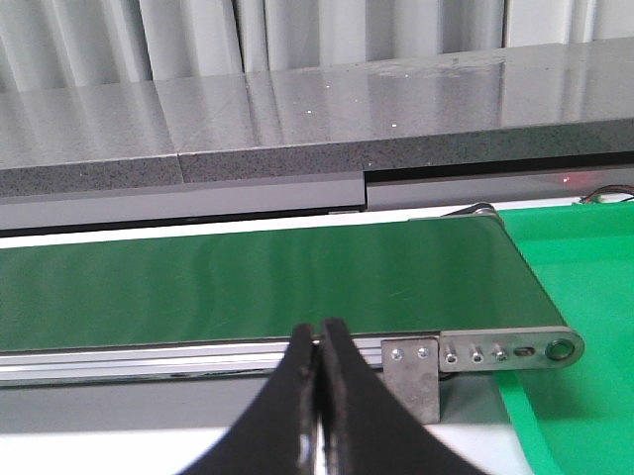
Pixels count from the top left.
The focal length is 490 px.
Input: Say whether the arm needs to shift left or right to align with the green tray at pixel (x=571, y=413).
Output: Pretty sure it's right.
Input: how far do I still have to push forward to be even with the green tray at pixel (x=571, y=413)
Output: 15.5 cm in the pointing direction.
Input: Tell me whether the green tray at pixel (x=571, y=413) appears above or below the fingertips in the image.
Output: In the image, the green tray at pixel (x=571, y=413) is below the fingertips.
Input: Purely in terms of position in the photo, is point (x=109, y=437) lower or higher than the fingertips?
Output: In the photo, point (x=109, y=437) appears lower than the fingertips.
